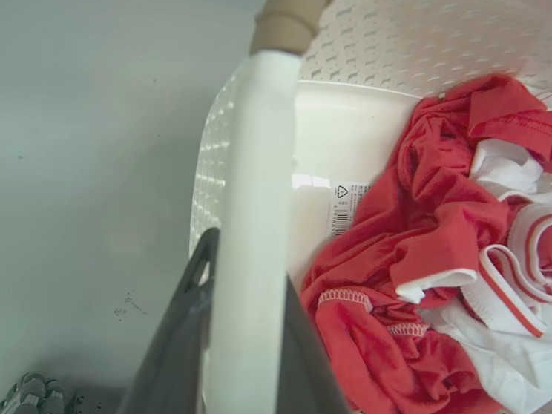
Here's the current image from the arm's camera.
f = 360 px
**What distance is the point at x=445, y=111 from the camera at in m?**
0.231 m.

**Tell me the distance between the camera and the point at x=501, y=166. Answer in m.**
0.224 m.

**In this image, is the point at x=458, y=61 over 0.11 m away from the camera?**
Yep.

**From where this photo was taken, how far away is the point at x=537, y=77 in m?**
0.222 m.

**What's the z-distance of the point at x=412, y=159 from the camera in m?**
0.236 m.

